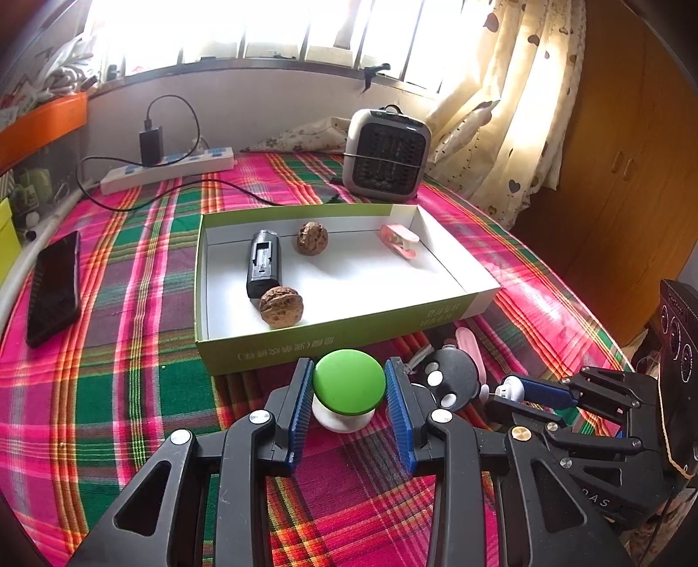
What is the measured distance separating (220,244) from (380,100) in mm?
586

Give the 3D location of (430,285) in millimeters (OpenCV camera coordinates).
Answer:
(79, -11, 251)

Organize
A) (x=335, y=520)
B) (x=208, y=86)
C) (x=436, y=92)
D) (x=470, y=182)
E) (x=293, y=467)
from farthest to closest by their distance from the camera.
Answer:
(x=470, y=182), (x=436, y=92), (x=208, y=86), (x=335, y=520), (x=293, y=467)

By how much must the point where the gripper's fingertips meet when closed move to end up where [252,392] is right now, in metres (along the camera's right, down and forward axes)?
(-0.057, 0.023, 0.016)

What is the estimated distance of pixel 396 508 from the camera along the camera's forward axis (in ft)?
0.36

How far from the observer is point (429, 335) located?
8.12 inches

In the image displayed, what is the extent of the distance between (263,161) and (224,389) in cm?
44.5

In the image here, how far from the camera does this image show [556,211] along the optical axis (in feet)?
2.52

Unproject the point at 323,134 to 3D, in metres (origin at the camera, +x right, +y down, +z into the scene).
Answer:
(-0.054, -0.346, 0.498)

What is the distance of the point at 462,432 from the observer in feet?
0.22

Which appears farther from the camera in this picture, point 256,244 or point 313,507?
point 256,244

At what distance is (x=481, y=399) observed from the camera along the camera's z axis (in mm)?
145

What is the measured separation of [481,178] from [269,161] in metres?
0.63

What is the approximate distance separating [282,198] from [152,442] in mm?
310

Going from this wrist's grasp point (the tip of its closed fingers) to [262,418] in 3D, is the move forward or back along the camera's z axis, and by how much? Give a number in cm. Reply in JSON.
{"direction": "back", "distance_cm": 5.4}

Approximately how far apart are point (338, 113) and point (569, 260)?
946mm

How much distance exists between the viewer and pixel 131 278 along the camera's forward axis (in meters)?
0.19

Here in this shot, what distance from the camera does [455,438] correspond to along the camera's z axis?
0.217ft

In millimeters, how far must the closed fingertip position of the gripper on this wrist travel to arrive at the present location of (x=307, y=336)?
33

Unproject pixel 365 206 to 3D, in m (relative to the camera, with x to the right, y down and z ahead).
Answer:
(0.018, -0.096, 0.276)

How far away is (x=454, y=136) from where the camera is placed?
1.717 feet

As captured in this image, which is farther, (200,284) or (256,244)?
(256,244)

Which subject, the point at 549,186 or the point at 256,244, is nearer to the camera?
the point at 256,244

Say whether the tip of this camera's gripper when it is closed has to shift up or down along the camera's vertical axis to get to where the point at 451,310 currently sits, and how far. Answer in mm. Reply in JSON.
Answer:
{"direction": "up", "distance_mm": 24}

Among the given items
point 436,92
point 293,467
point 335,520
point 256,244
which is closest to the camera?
point 293,467

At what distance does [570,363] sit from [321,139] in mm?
584

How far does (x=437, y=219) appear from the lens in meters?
0.38
